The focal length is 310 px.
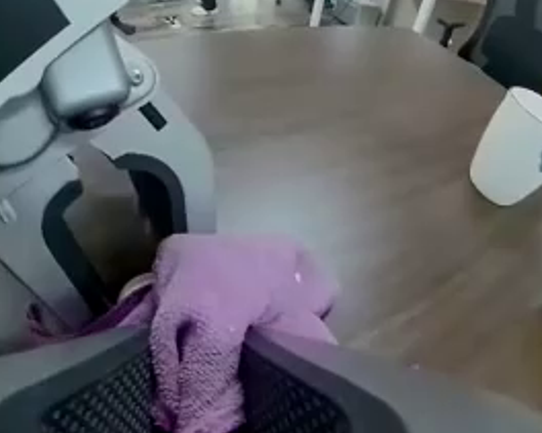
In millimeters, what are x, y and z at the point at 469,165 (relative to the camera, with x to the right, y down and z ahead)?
(221, -51, 325)

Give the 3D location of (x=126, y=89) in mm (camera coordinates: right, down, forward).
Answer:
(-42, -37, 79)

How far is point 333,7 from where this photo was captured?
9.612ft

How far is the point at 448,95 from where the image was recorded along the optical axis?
432 mm

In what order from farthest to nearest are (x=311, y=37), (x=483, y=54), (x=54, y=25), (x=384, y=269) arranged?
1. (x=483, y=54)
2. (x=311, y=37)
3. (x=384, y=269)
4. (x=54, y=25)

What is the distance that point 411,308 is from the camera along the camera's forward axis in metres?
0.208

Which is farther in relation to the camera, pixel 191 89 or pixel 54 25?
pixel 191 89

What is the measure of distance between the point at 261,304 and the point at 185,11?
349.8cm

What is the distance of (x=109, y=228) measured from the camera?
0.657 feet

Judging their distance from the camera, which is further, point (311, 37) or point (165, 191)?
point (311, 37)

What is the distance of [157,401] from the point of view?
91mm

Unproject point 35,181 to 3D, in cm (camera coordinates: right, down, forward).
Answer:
(-8.9, -1.2, 9.7)

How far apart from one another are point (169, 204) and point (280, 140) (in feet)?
0.568

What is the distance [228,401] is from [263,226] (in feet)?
0.472

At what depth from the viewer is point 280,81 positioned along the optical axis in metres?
0.371

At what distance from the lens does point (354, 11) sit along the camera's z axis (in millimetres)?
2686

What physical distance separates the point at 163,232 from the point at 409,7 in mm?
3219

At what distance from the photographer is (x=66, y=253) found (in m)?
0.119

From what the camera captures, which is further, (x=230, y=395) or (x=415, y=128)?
(x=415, y=128)

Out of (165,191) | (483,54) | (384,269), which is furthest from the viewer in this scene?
(483,54)

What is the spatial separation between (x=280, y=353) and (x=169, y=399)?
1.50 inches

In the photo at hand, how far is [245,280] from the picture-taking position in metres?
0.109

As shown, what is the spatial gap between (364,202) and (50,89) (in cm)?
24.0
